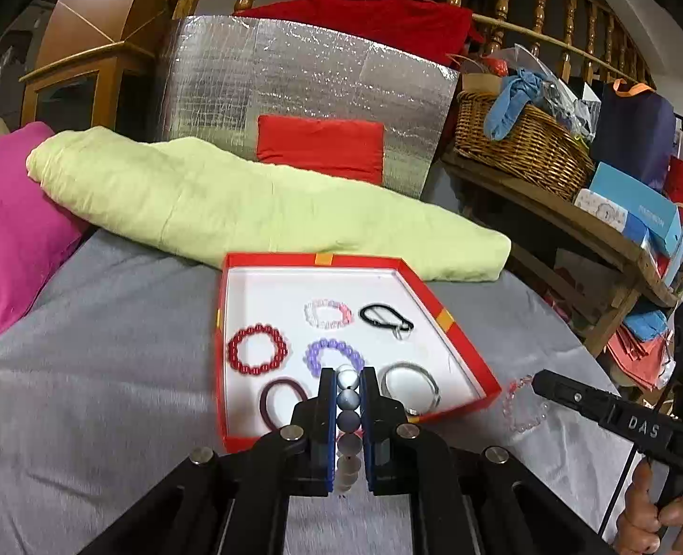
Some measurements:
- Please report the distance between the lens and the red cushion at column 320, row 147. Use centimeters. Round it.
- Looking through the camera, the red cushion at column 320, row 147 is about 84 cm away.
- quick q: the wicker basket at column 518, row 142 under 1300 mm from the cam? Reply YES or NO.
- YES
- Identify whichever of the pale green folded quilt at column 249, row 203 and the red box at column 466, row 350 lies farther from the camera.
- Of the pale green folded quilt at column 249, row 203 and the red box at column 466, row 350, the one farther from the camera is the pale green folded quilt.
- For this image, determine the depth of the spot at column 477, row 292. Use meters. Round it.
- The distance from the camera to the spot at column 477, row 292 is 0.51 m.
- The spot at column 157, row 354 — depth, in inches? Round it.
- In this image, the depth of the spot at column 157, row 354 is roughly 9 in.
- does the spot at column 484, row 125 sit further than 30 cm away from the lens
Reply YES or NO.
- YES
